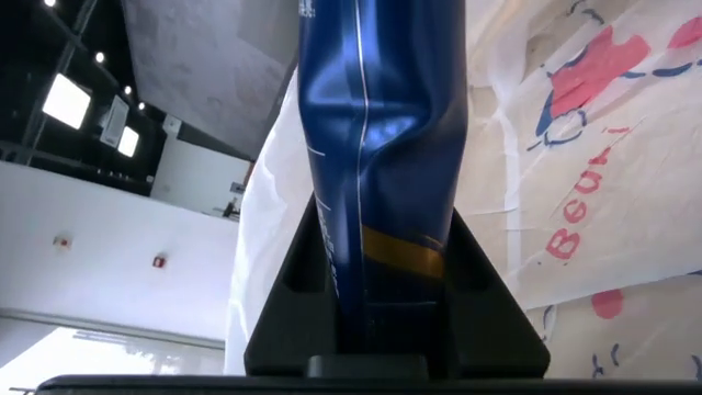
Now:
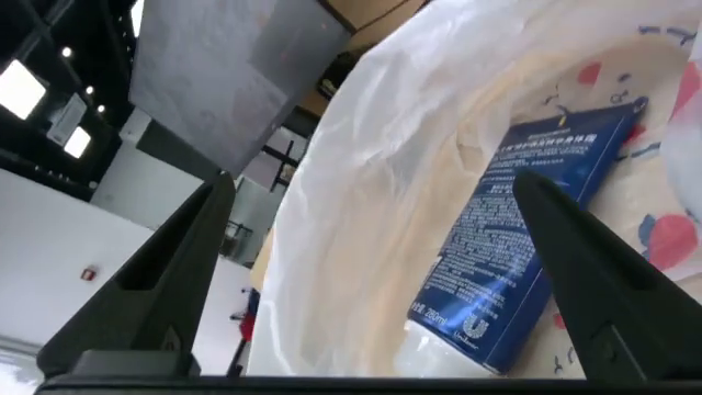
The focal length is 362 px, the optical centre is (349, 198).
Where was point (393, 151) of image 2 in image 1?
hidden
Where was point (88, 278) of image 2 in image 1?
[159, 265]
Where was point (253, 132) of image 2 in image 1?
[262, 110]
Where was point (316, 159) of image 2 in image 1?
[281, 145]
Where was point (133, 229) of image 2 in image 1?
[189, 216]
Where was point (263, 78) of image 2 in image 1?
[258, 51]
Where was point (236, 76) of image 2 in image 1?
[230, 54]
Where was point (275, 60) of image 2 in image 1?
[265, 29]
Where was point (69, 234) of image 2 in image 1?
[136, 228]
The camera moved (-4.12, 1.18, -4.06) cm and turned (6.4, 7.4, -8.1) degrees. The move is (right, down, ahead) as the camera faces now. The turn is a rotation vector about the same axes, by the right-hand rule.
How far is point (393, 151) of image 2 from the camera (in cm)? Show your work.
Match in image 1: hidden, so can't triangulate
Estimated depth ≈ 27.4 cm
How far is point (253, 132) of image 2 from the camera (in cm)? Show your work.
Match in image 1: (262, 110)
Lens distortion: small
Corrected for the turn = (262, 110) rotated by (-6.4, -7.4, 8.1) degrees = (224, 135)
Shift in x = 224 − 253 = -29 px
Pixels from centre = 224 − 349 = -125 px
Depth = (focal length × move right − pixels from centre × move ahead) ÷ shift = (362 × (-4.12) − (-125) × (-4.06)) ÷ (-29) = (-1491.44 − 507.5) ÷ (-29) = -1998.94 ÷ (-29) = 68.9 cm
